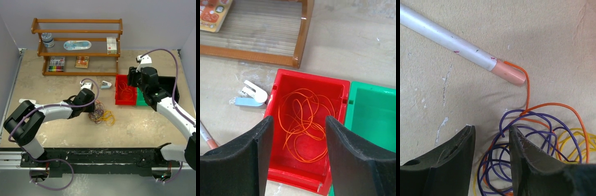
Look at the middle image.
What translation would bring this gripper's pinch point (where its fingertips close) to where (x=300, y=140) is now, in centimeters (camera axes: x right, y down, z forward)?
(0.3, 6.2, 18.3)

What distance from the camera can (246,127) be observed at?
1.159 ft

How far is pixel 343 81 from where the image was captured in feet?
0.914

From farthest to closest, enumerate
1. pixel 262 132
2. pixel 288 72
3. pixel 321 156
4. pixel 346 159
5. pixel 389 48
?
pixel 389 48
pixel 321 156
pixel 288 72
pixel 262 132
pixel 346 159

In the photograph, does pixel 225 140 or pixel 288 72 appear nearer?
pixel 288 72

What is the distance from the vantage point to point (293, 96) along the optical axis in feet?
1.130

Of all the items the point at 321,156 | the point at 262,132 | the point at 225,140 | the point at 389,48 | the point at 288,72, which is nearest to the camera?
the point at 262,132

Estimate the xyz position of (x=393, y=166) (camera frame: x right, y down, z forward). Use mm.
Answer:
(24, 17, 44)

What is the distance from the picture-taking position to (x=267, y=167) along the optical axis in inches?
4.72

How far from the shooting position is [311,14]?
0.408 m

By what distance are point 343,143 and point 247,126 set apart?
29.6 centimetres

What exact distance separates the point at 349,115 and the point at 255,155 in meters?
0.198

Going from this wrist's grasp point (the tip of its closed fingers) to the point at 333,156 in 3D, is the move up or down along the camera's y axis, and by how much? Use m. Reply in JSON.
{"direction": "down", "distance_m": 0.018}

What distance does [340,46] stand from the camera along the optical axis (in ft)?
1.269

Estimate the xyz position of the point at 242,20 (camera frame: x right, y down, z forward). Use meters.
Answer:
(-0.134, -0.188, 0.433)

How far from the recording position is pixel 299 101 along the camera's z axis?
0.350 meters

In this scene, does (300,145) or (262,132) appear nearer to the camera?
(262,132)

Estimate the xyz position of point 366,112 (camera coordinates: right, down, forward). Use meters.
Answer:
(0.131, 0.028, 0.335)

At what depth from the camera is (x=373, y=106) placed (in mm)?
327

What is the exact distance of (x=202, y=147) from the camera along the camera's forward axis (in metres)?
0.350

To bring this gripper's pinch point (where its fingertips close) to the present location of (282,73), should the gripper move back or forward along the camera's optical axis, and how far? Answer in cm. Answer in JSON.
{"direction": "forward", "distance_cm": 14.3}

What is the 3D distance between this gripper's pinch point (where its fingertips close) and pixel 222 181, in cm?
9.8

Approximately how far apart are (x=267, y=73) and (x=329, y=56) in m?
0.138

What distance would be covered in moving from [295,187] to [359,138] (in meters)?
0.259

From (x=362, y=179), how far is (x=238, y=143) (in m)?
0.058

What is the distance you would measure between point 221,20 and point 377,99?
37.7 cm

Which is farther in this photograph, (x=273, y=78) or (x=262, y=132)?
(x=273, y=78)
